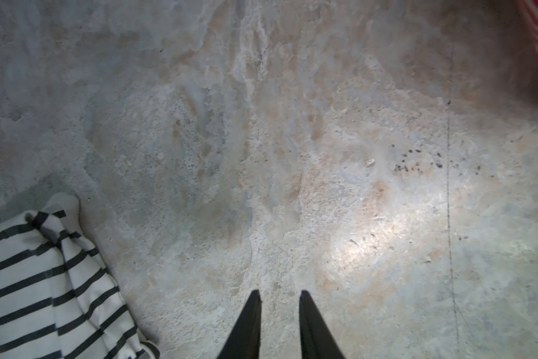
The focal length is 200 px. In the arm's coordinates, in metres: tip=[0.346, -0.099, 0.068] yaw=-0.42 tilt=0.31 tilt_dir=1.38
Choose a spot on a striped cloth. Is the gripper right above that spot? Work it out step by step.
Striped cloth: at (63, 316)
Going straight down, the gripper lands at: (286, 238)
Error right in the image: about -0.162 m
Error up in the image: about -0.049 m
Image right, in the arm's axes = (cos(yaw), sin(yaw)) = (cos(-0.42), sin(-0.42)) = (0.913, -0.408)
Image up, in the arm's axes = (-sin(yaw), cos(yaw)) = (0.408, 0.913)
Move = error right * image right + error up * image up = -0.162 * (0.913, -0.408) + (-0.049) * (0.408, 0.913) = (-0.168, 0.021) m
Target = tip + move = (0.346, -0.099) + (-0.168, 0.021) = (0.178, -0.078) m
Length of the move = sqrt((-0.168)^2 + 0.021^2) = 0.169 m
Lined up (within 0.02 m)? 0.169 >= 0.02, so no
